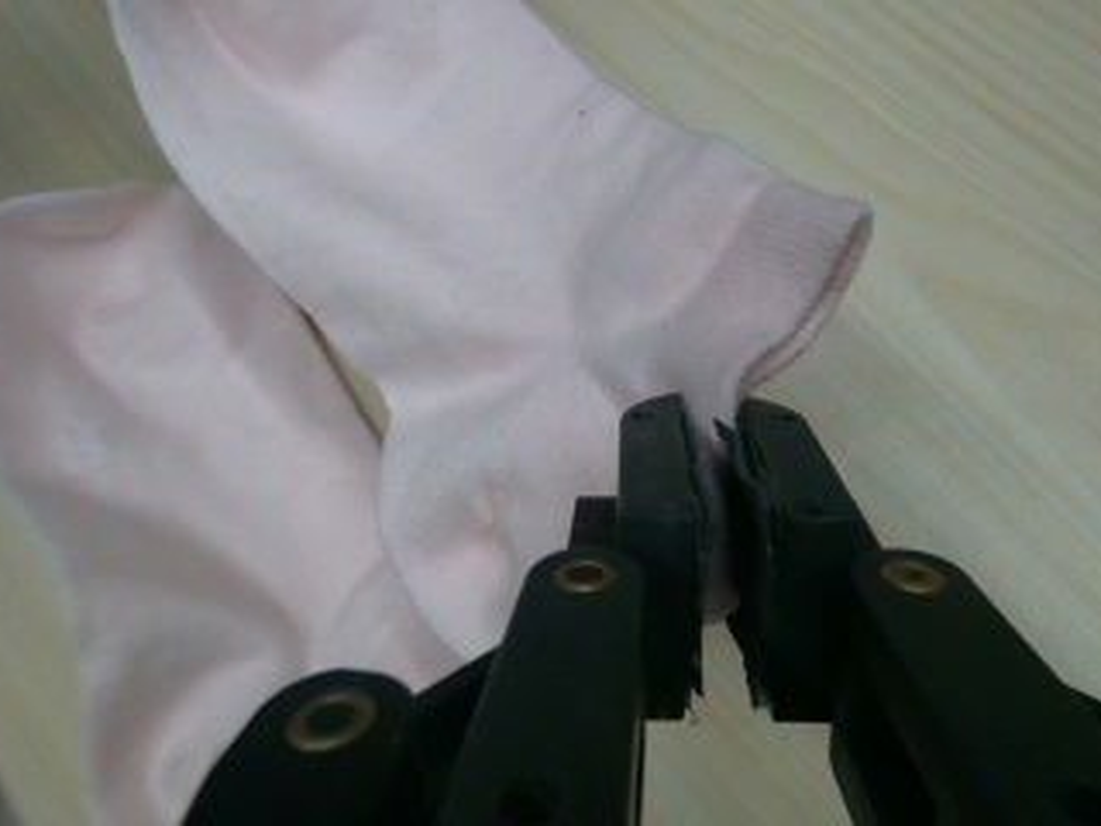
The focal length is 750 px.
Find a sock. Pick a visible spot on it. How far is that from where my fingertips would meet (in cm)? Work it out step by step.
Where the fingertips would meet: at (701, 456), depth ~ 11.2 cm
Sock: at (180, 449), depth ~ 18.3 cm
Ahead = object depth - fingertip depth = 18.3 - 11.2 = 7.1 cm
Right of the fingertips ~ -12.2 cm
Down from the fingertips ~ 0.3 cm
Distance = sqrt(ahead**2 + right**2 + down**2) = sqrt(7.1**2 + (-12.2)**2 + 0.3**2) = 14.1 cm
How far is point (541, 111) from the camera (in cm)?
15.8
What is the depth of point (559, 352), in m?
0.123
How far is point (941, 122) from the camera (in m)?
0.200
